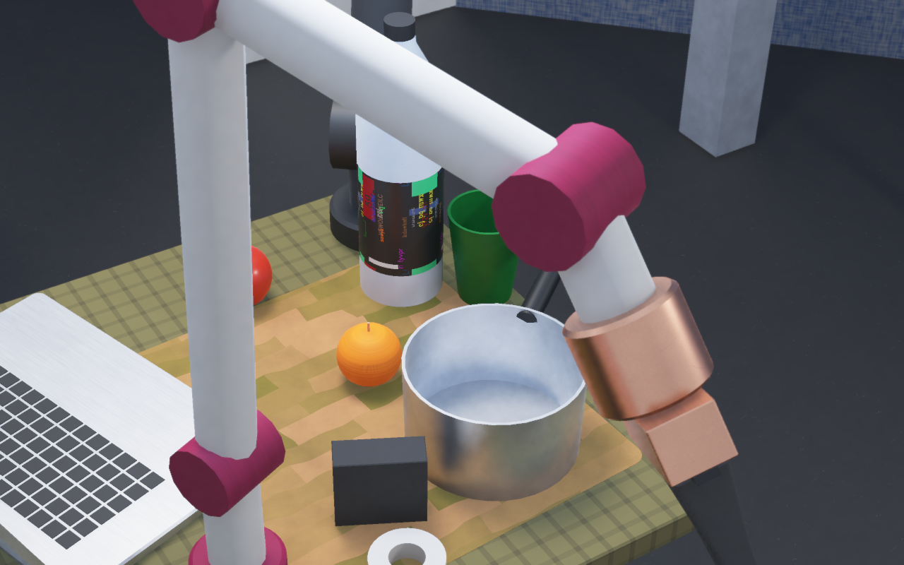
farthest of the box at pixel x=380, y=480 and the bottle at pixel x=398, y=205 ... the bottle
